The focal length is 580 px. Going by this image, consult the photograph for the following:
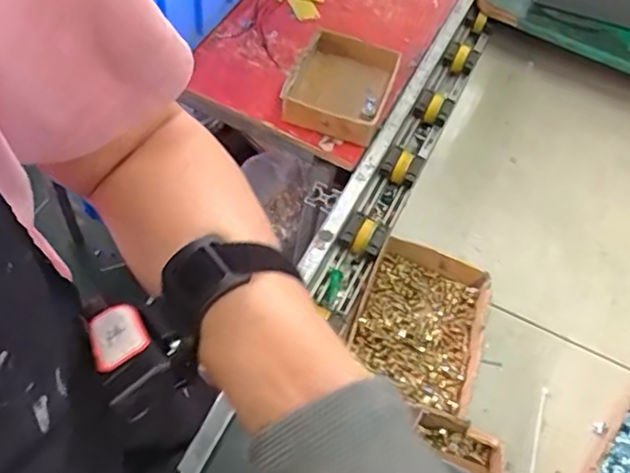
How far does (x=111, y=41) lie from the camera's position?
243mm

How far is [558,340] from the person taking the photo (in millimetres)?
775

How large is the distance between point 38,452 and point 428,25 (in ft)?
3.21

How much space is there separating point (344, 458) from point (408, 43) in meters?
0.89

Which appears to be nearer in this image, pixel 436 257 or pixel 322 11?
pixel 436 257

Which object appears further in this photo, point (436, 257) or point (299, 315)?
point (436, 257)

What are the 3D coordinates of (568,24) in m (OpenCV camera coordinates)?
(0.455, -0.381, 1.043)

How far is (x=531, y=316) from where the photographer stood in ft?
2.59

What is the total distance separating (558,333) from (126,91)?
2.265 ft

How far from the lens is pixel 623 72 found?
3.416 feet

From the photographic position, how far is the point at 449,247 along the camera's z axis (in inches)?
33.52

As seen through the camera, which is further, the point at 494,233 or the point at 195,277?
the point at 494,233

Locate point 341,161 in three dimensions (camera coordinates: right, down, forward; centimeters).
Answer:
(3.7, -10.6, 82.5)

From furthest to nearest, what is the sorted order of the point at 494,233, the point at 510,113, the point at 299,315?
the point at 510,113, the point at 494,233, the point at 299,315

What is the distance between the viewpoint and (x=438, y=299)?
2.537 feet

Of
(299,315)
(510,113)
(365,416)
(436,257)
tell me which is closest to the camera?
(365,416)

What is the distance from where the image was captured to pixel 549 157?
3.218 ft

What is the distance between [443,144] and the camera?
0.97 m

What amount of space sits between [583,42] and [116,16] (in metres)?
1.00

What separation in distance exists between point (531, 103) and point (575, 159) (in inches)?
6.47

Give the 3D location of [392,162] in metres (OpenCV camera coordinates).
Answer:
(0.114, -0.109, 0.853)

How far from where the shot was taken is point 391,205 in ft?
2.74

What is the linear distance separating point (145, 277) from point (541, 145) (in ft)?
2.82
